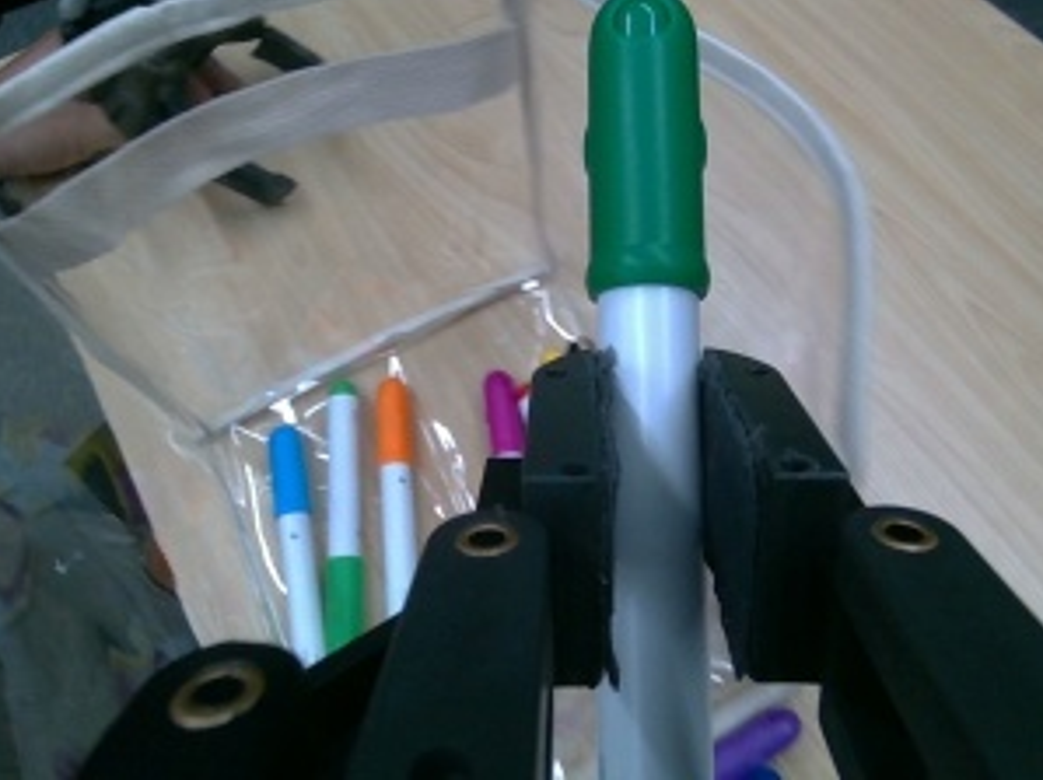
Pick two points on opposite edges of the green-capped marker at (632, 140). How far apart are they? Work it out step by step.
Actual size ≈ 2.1 cm
Endpoints: (585, 142), (704, 139)
Apparent size = √((704 − 585)² + (142 − 139)²) = 119 px
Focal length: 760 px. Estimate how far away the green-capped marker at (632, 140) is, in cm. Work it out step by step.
Depth = focal length × actual size ÷ apparent size = 760 × 2.1 ÷ 119 = 13.4 cm
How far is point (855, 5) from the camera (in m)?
0.516
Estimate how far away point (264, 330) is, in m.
0.410
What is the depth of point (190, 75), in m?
0.430
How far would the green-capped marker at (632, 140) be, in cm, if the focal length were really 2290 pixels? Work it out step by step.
Depth = focal length × actual size ÷ apparent size = 2290 × 2.1 ÷ 119 = 40.4 cm
